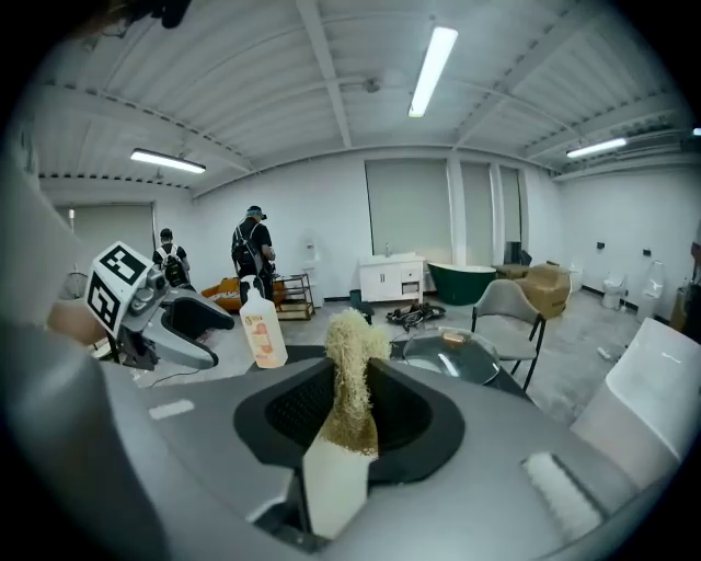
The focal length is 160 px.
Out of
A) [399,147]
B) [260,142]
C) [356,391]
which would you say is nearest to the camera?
[356,391]

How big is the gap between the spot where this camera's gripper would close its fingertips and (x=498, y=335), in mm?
2262

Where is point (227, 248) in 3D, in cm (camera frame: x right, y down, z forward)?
(-274.3, -64.1, 302.9)

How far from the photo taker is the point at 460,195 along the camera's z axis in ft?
8.278

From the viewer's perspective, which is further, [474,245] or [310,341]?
[474,245]

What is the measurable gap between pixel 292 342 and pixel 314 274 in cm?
123.1

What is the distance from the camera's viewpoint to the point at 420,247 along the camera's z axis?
2.954 metres

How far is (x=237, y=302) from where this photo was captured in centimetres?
272.4

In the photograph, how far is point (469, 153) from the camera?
2.292 metres

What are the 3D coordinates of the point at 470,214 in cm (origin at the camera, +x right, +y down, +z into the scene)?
(223.0, -122.1, 267.0)

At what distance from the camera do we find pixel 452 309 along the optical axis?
2362 millimetres

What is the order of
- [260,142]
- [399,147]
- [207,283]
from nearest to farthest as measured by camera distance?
[260,142] < [399,147] < [207,283]

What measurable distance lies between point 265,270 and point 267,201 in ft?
5.542

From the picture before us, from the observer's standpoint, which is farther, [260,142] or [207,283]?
[207,283]

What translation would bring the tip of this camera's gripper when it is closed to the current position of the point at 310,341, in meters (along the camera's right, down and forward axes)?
(-0.560, 0.774, 1.924)

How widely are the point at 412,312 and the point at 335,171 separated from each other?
2.646 m

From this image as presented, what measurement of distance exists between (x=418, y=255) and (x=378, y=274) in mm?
1039

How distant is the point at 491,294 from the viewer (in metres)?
1.050

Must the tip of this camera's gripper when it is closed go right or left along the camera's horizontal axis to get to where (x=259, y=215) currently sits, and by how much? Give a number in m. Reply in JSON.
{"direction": "left", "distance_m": 1.170}

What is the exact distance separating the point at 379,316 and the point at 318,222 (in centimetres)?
190.9

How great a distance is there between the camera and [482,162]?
2325mm

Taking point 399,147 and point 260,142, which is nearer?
point 260,142

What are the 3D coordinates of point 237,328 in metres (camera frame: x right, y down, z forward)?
(-1.951, 0.841, 2.354)

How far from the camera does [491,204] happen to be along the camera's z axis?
8.454ft

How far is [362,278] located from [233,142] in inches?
116.37

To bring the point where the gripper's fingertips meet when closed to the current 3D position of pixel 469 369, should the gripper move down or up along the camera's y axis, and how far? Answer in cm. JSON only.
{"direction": "down", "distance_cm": 21.8}

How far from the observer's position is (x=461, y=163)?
2.450 m
